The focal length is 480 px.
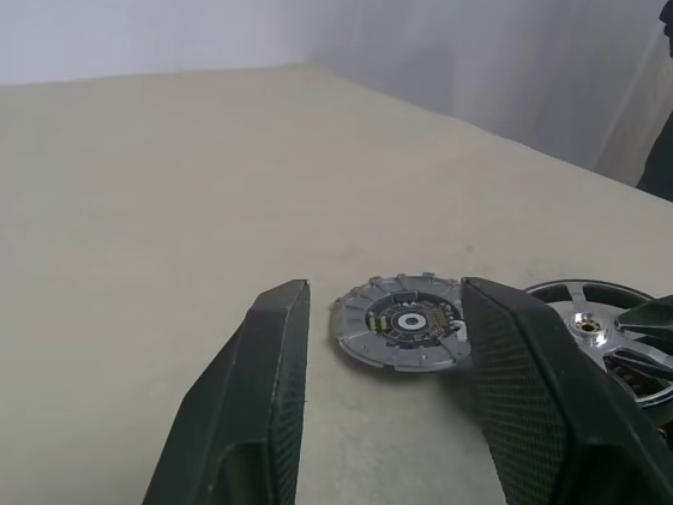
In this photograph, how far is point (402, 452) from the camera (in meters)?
0.195

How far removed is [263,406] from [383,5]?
0.875m

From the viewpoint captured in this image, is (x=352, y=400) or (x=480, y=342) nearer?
(x=480, y=342)

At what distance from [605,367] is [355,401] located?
0.108m

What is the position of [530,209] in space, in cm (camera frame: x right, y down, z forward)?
(17.4, -3.9, 42.5)

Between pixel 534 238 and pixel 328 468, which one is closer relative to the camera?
pixel 328 468

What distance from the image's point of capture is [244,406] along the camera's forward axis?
63 millimetres

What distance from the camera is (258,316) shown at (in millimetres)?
79

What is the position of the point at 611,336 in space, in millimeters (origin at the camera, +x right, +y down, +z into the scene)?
(119, 37, 204)

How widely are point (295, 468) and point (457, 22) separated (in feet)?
3.042

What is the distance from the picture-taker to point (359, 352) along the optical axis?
0.714 ft

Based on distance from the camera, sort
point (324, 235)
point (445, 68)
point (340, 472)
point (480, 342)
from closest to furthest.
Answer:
point (480, 342)
point (340, 472)
point (324, 235)
point (445, 68)

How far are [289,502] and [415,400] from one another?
15.7cm

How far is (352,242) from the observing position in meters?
0.334

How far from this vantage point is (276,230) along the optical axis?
0.336m

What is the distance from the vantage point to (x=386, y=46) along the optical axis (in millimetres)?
841

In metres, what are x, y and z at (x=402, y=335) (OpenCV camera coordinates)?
(0.031, 0.039, 0.223)

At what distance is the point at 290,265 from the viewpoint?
301mm

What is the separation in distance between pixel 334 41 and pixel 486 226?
0.564 metres

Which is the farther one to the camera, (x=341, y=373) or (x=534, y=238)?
(x=534, y=238)

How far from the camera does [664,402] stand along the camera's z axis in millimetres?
175

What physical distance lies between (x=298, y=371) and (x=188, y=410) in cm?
2.1

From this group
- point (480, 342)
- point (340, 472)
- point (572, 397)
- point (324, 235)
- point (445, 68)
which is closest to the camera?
point (572, 397)
